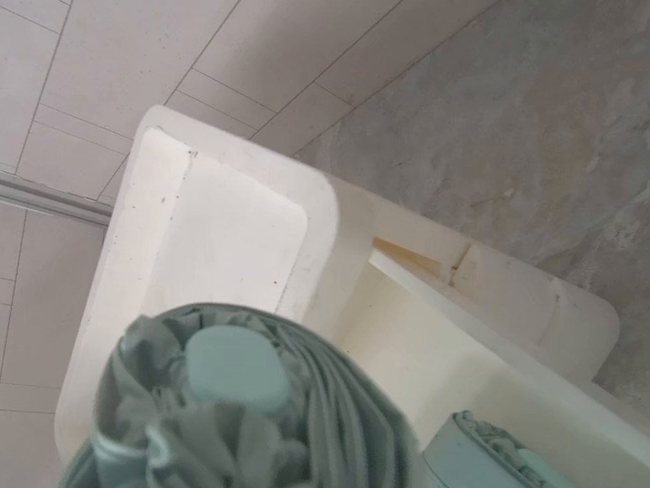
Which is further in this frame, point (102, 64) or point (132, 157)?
point (102, 64)

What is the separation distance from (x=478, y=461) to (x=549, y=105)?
1.030ft

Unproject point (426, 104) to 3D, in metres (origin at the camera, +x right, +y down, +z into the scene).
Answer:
(0.091, -0.126, 0.501)

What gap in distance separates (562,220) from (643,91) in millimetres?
87

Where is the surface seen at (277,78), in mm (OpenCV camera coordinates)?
(-59, -167, 509)

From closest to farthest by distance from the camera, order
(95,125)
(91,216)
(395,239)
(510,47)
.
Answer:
(395,239)
(510,47)
(95,125)
(91,216)

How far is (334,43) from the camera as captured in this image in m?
0.48

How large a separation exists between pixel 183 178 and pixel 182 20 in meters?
0.20

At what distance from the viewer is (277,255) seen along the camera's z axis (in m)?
0.22

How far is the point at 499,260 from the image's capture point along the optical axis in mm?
274

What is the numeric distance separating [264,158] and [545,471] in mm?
161

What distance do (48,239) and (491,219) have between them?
1.980ft

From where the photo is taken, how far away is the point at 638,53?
1.257ft

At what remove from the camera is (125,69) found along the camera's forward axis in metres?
0.46

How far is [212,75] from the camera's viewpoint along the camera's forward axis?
48.6cm

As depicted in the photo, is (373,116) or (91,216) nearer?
(373,116)

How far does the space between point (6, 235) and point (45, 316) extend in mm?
129

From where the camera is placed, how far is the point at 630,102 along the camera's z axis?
378 millimetres

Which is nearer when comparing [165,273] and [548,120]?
[165,273]

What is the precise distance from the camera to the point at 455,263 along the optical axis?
0.839 feet

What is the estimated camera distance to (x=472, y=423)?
0.20 m

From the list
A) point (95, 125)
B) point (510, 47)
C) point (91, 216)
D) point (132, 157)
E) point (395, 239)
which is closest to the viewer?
point (395, 239)

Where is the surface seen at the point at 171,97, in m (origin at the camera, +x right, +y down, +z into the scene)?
(-0.180, -0.158, 0.502)
